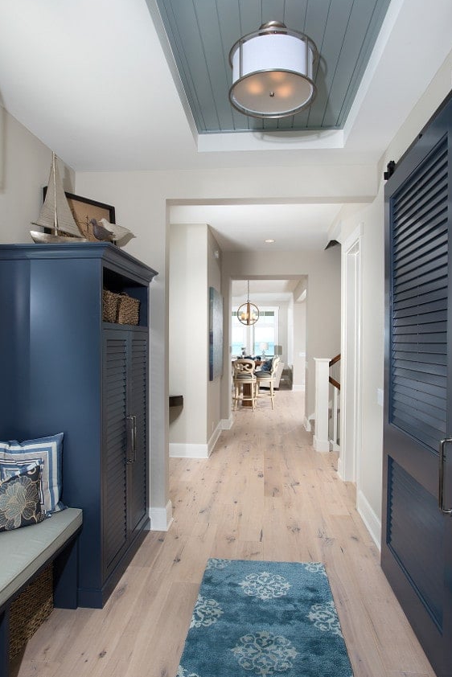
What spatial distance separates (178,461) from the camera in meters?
4.96

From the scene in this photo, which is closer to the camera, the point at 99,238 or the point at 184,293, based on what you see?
the point at 99,238

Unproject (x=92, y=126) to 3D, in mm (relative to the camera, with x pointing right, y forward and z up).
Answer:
(-766, 2506, 1212)

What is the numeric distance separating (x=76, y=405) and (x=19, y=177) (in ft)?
4.25

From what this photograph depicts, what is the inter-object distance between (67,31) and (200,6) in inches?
21.1

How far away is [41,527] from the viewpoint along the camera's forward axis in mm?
1937

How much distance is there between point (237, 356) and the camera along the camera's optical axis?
44.7 ft

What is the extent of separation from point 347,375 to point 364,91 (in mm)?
2616

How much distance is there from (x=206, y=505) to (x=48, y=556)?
199 centimetres

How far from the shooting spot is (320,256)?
6.45m

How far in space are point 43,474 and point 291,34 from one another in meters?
2.17

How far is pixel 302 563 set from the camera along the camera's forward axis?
105 inches

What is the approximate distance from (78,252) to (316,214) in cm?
308

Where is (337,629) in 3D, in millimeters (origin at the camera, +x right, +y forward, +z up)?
(522, 2042, -1366)

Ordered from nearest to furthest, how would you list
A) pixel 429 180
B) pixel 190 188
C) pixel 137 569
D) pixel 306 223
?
pixel 429 180 → pixel 137 569 → pixel 190 188 → pixel 306 223

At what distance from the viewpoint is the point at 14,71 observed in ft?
6.53

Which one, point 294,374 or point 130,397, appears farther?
point 294,374

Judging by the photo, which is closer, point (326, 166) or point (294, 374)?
point (326, 166)

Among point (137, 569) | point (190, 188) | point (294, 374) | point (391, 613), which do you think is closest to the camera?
point (391, 613)

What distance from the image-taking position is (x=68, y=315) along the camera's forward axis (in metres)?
2.20

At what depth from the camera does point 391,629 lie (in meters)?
2.07

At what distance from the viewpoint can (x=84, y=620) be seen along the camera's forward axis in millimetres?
2117

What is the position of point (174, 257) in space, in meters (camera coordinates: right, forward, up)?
(-0.61, 5.17, 0.95)
